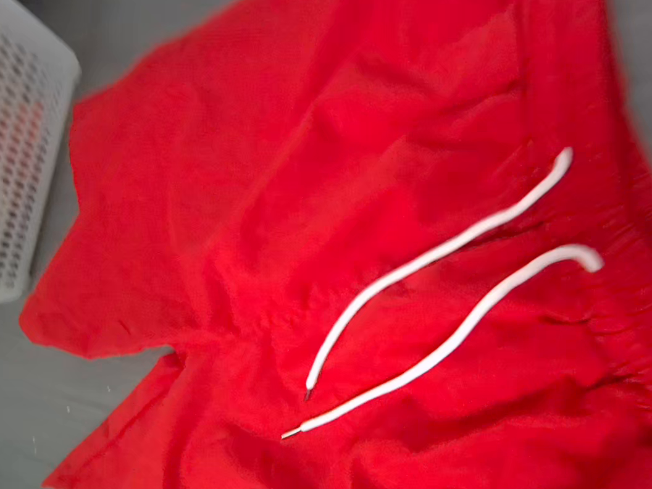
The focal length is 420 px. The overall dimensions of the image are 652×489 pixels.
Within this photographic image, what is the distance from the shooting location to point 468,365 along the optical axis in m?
0.217

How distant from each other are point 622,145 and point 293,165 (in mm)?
197

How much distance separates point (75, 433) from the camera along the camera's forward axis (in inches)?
17.56

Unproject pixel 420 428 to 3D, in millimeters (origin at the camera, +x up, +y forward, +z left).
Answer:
(-100, 227, -54)

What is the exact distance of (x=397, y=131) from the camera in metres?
0.262

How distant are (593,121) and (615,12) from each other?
0.072 meters

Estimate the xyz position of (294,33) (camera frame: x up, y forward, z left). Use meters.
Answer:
(0.143, 0.324, 0.020)

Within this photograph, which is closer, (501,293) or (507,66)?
(501,293)

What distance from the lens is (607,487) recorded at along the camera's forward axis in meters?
0.166

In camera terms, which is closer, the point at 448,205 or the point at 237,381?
the point at 448,205

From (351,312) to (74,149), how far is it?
368 mm

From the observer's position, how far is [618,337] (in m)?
0.176

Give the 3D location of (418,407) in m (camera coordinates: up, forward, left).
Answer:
(-0.089, 0.231, -0.054)

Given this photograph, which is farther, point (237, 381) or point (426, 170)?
point (237, 381)

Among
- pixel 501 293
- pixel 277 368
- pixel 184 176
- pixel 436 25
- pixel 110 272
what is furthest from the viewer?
pixel 110 272

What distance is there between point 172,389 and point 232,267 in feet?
0.383

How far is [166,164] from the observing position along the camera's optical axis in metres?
0.388

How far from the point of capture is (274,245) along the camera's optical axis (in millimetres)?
292

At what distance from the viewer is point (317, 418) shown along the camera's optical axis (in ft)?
0.899

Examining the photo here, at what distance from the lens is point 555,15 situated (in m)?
0.221

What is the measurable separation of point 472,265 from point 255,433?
194 millimetres

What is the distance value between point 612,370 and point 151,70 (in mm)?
433

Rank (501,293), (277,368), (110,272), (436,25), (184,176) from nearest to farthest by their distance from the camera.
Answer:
(501,293) → (436,25) → (277,368) → (184,176) → (110,272)
